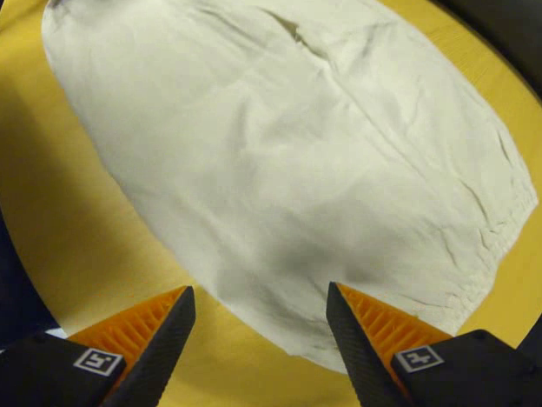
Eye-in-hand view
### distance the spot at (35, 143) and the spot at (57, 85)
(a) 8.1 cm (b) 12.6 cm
(a)

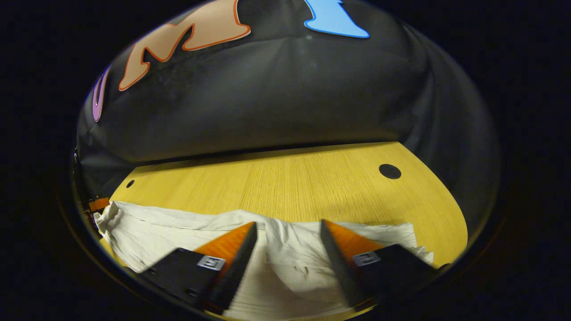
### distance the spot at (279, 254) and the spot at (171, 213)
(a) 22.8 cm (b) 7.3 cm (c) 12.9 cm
(a)

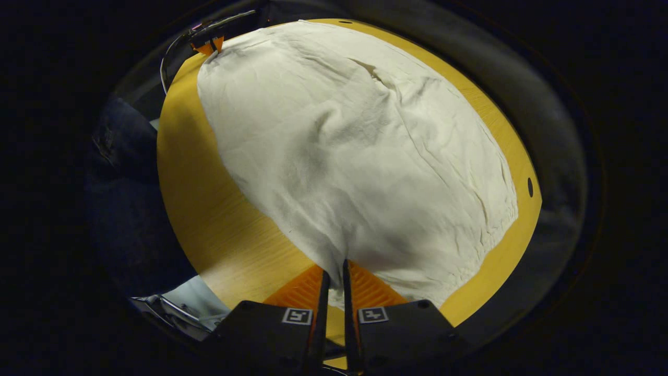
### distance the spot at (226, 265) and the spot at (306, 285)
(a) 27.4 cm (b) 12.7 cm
(b)

